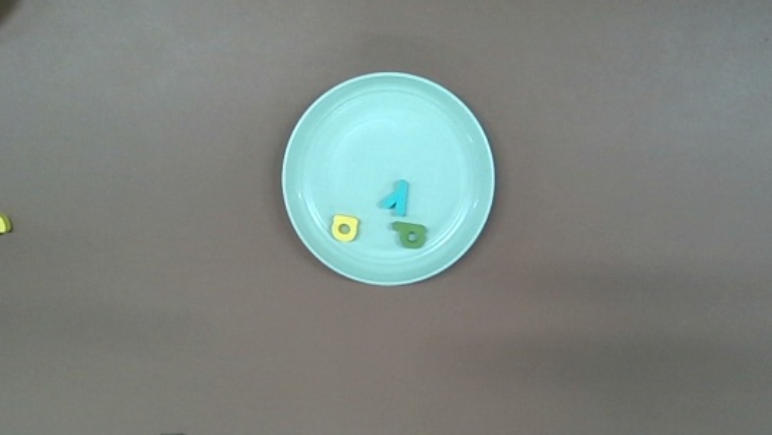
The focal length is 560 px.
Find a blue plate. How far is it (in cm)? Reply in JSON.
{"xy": [387, 181], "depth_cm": 54.4}
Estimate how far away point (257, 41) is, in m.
0.53
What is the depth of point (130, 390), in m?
0.60
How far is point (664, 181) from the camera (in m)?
0.54
